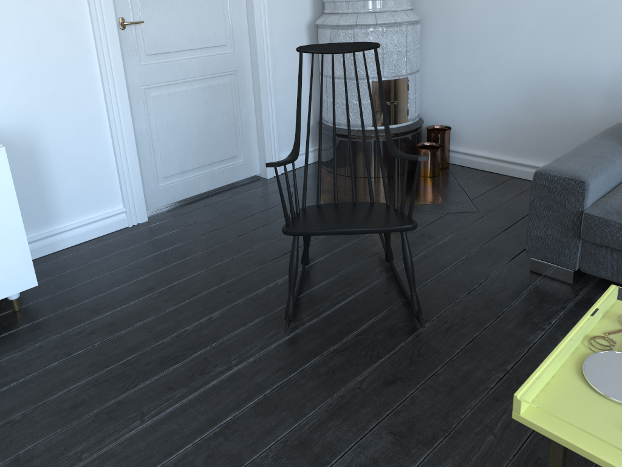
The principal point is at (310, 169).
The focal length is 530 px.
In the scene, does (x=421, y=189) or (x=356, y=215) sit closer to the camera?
(x=356, y=215)

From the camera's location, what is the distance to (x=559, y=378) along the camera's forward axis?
32.5 ft

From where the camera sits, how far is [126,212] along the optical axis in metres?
3.07

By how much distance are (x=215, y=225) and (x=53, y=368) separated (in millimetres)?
1245

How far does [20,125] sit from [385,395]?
82.9 inches

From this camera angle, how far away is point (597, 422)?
9294mm

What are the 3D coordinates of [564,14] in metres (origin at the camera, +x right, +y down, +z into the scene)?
(1.47, -0.90, 3.09)

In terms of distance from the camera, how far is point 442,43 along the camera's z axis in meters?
3.71

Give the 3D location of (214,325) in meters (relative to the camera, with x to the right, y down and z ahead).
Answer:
(-0.39, 0.62, 2.13)

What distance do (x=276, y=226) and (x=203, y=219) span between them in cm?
47

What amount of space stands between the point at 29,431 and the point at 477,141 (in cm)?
306

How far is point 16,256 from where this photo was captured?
2.18 m

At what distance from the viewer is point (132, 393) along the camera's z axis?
5.87 ft

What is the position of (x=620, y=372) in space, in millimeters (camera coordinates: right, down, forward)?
(5625, 3682, 9722)

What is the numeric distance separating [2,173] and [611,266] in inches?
95.4

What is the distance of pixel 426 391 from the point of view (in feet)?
5.65

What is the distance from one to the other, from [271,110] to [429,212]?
4.25 feet

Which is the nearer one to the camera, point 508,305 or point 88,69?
point 508,305

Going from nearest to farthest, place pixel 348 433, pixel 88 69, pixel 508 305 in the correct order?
pixel 348 433, pixel 508 305, pixel 88 69

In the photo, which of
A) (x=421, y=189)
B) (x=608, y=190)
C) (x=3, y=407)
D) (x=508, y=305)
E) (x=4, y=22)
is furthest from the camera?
(x=421, y=189)

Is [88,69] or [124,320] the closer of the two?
[124,320]

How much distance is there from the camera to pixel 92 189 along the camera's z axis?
2.93 meters

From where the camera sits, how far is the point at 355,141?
3626 millimetres
